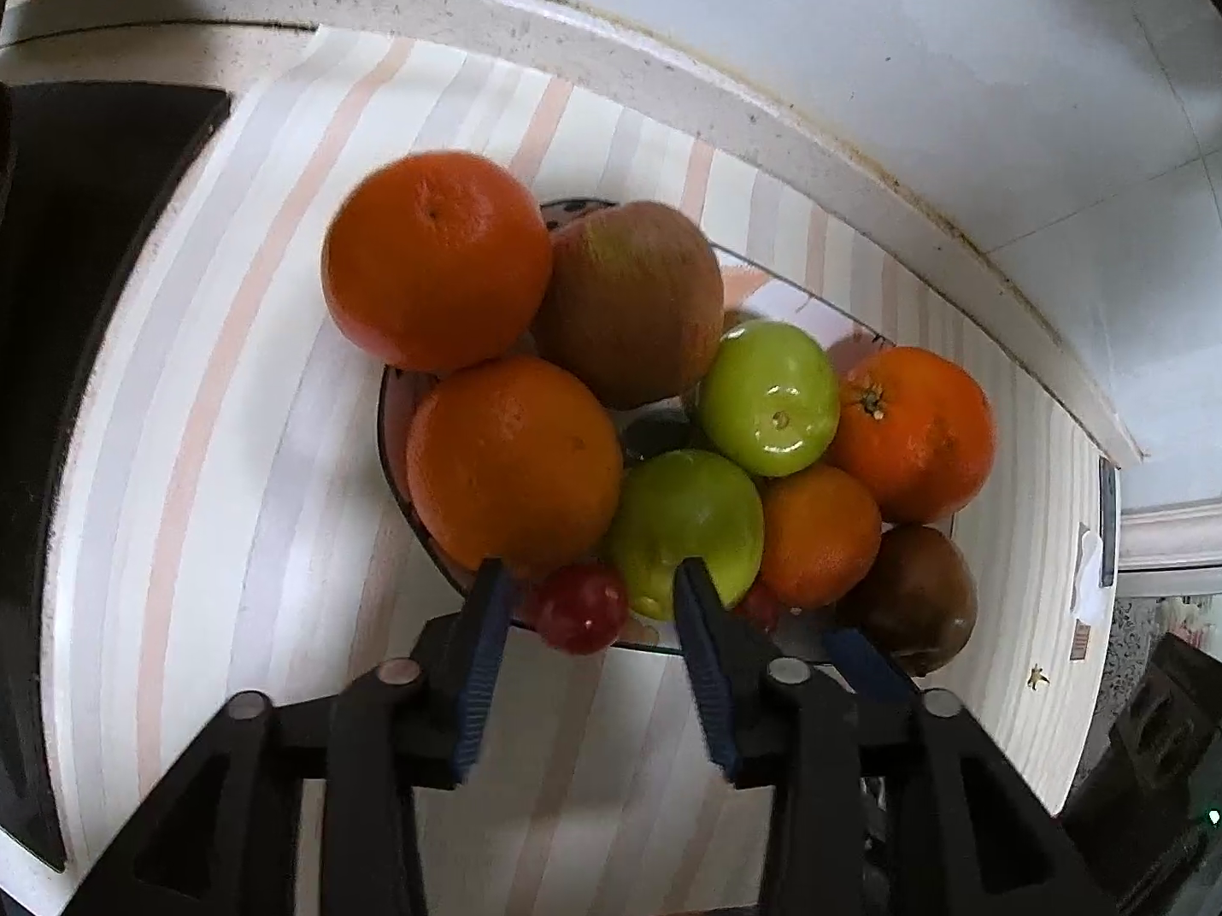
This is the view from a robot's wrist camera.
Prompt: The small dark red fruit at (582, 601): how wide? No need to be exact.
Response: ~3 cm

